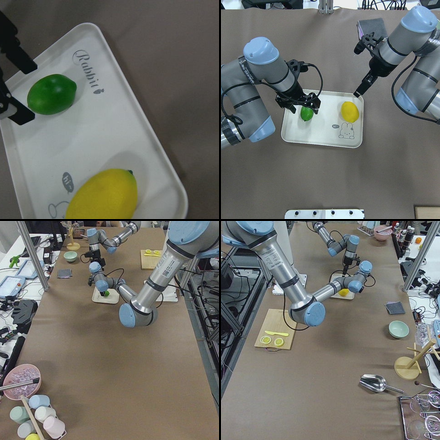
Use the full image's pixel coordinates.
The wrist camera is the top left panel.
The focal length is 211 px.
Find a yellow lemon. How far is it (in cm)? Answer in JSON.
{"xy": [103, 196], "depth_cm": 21.6}
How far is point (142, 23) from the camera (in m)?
0.301
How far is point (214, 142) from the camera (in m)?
0.234
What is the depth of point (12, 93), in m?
0.371
